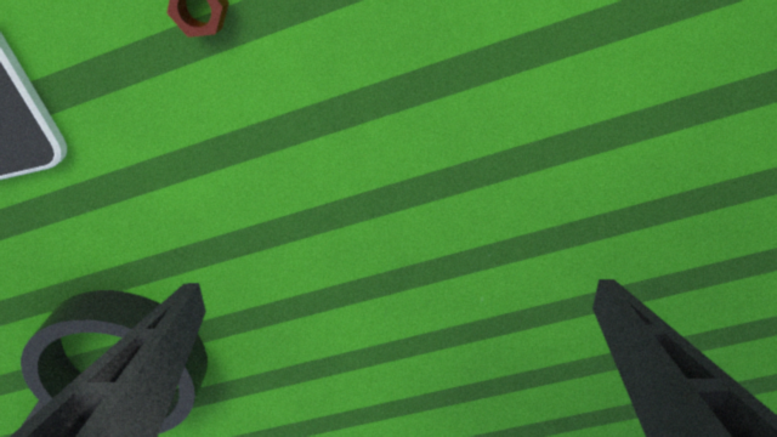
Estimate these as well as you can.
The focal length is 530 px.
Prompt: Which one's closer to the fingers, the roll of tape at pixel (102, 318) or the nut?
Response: The nut.

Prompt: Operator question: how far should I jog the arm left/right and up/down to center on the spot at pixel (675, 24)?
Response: Right 11.3 cm, up 4.5 cm.

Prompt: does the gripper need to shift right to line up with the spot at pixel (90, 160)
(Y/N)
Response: N.

